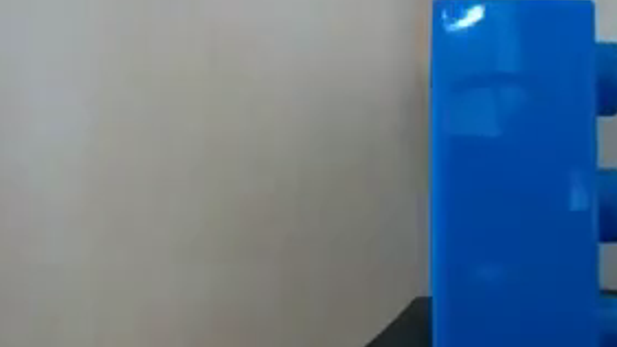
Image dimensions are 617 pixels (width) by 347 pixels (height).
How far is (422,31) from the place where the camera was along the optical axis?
11.5 cm

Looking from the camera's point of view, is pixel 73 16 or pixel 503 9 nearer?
pixel 503 9

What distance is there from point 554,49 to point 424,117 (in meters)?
0.036

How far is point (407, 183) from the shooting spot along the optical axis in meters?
0.112

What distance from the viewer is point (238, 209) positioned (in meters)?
0.113

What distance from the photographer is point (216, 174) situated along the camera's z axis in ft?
0.374

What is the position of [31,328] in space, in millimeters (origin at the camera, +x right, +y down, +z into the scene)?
(-39, 23, 113)

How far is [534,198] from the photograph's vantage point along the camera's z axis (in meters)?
0.077

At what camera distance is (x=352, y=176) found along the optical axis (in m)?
0.113

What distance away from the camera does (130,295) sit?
113mm

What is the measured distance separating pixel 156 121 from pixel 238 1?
2.3cm

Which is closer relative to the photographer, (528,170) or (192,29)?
(528,170)

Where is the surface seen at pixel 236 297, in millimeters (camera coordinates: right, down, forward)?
(-10, 19, 112)

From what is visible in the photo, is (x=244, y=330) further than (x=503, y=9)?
Yes

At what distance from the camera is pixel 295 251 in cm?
11.2

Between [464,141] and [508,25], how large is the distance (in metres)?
0.015

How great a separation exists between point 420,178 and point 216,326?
0.126 feet

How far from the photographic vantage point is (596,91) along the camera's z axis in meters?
0.079

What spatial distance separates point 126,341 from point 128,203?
0.068ft

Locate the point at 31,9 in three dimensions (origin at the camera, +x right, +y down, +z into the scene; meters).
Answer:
(-0.040, -0.024, 0.118)
